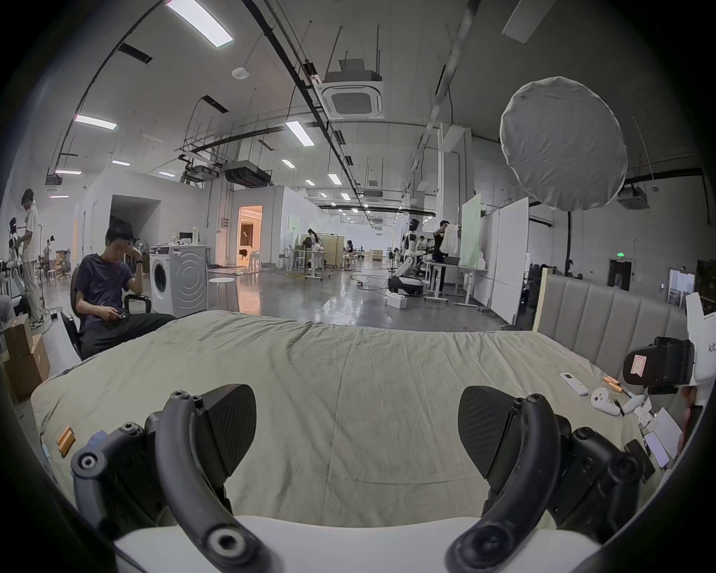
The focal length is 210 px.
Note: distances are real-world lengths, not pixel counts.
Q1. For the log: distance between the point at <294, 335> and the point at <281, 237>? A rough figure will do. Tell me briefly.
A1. roughly 21 feet

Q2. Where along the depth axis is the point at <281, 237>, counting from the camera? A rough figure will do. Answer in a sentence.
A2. The camera is 22 feet from the point at <281, 237>.

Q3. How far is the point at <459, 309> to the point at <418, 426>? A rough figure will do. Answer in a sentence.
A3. I get 11 feet.

